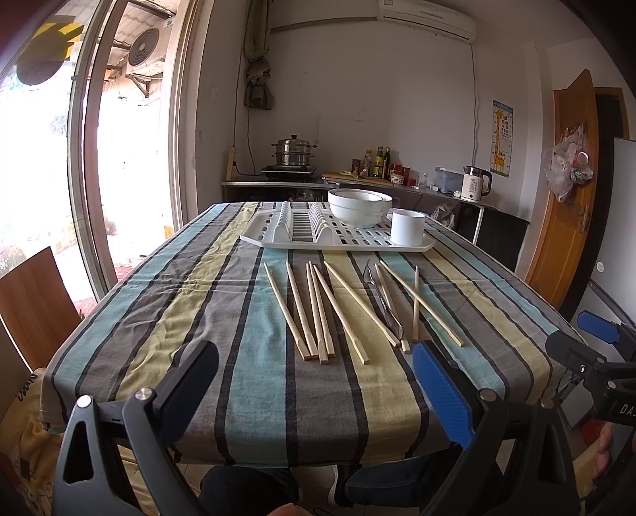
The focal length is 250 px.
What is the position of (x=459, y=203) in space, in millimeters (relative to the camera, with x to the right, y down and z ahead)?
(1148, -547, 1631)

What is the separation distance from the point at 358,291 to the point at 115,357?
29.9cm

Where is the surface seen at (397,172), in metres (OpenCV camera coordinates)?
(0.622, -0.750, 1.639)

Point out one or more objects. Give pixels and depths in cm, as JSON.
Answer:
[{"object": "tabletop", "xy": [223, 318], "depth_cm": 25.0}, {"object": "white cup", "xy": [408, 227], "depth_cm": 43.9}, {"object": "metal fork", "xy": [384, 308], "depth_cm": 27.9}]

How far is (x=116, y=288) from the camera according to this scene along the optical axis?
10.86 inches

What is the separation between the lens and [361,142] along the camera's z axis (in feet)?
5.401

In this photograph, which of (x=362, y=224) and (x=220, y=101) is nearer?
(x=362, y=224)

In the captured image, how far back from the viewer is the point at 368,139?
162.7 centimetres

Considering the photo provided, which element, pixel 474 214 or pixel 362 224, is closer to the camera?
pixel 362 224

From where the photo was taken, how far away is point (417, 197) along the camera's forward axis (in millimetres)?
1761

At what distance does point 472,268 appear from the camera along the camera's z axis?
415 millimetres

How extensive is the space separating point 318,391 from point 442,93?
2.176m

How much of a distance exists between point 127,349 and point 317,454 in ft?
0.652

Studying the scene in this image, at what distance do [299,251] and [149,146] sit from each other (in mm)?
2401

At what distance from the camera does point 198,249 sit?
1.371 feet

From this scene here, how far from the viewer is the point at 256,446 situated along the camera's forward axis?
0.136m

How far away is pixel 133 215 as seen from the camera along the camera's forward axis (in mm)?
2045
